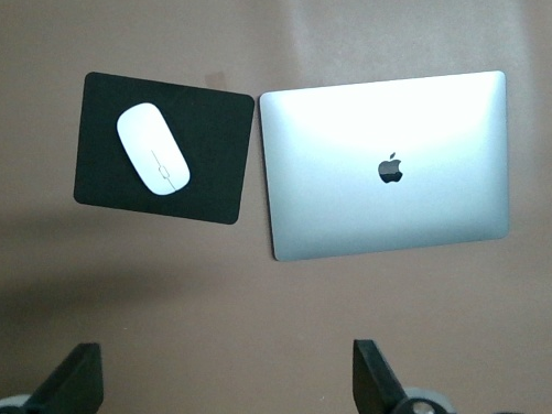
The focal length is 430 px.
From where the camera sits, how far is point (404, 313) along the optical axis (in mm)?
574

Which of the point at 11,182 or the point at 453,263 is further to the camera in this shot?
the point at 453,263

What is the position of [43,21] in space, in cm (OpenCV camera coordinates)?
(-27.5, -21.9, 48.0)

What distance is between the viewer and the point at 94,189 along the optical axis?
519 mm

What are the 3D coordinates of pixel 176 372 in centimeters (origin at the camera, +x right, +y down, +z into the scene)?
(-13.2, 22.0, 56.8)

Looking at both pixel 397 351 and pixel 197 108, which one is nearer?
pixel 197 108

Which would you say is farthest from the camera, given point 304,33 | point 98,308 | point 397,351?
point 397,351

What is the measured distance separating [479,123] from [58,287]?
22.41 inches

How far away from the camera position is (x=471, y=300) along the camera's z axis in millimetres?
578

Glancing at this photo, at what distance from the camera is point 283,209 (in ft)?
1.76

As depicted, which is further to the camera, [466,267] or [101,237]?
[466,267]

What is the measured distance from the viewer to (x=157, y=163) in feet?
1.64

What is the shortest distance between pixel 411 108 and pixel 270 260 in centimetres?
25.7

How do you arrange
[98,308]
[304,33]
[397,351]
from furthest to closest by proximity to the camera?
[397,351], [98,308], [304,33]

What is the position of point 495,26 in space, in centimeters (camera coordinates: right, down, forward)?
(26.6, -21.9, 51.8)

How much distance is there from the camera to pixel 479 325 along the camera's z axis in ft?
1.92

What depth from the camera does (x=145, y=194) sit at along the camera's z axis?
523 millimetres

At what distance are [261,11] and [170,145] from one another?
0.633 ft

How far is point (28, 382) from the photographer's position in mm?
557

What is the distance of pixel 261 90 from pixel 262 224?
0.540 feet

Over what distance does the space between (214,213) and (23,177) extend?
0.24 metres

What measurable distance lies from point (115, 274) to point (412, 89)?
43.7cm

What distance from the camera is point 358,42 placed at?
0.51 m
